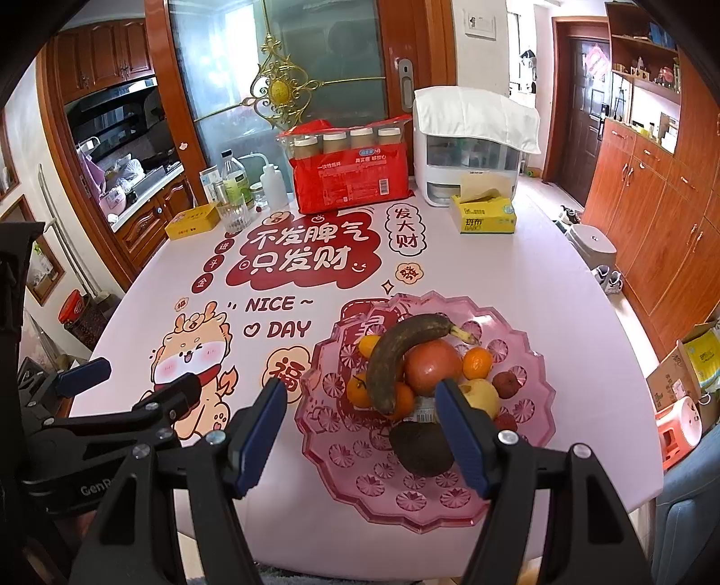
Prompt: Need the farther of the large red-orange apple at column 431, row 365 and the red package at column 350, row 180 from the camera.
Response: red package

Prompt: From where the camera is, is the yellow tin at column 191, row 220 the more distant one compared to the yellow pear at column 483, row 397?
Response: Yes.

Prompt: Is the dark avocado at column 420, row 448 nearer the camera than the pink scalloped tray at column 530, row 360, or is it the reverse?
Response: dark avocado

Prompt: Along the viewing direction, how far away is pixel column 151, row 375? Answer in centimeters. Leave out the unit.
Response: 37.8

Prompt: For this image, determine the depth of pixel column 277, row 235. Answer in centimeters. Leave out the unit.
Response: 61.5

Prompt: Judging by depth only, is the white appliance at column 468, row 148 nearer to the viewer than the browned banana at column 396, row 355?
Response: No.

